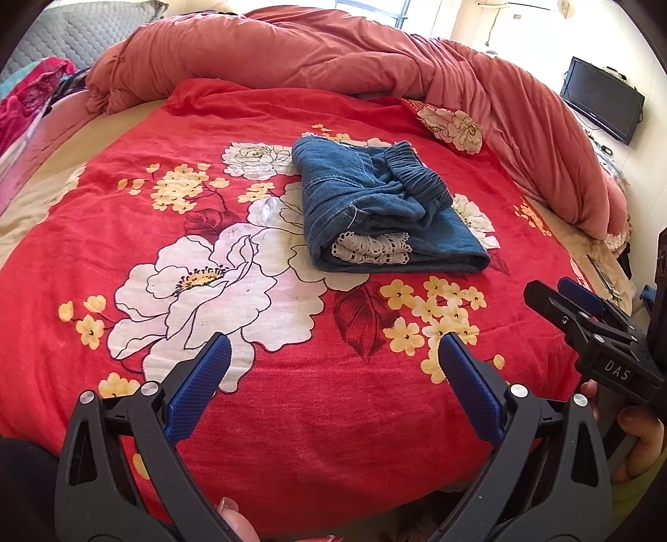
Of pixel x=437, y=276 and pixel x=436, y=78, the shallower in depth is pixel x=437, y=276.
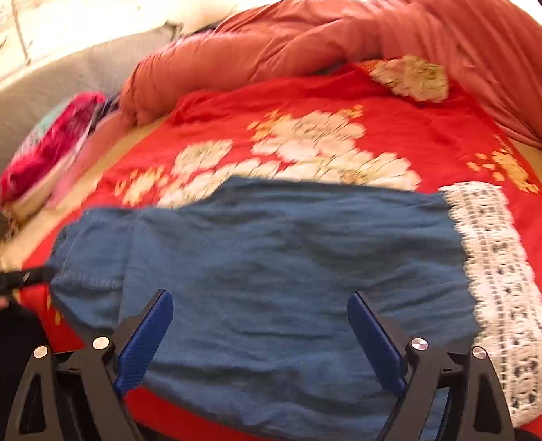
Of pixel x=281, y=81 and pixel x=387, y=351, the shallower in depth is pixel x=387, y=351.
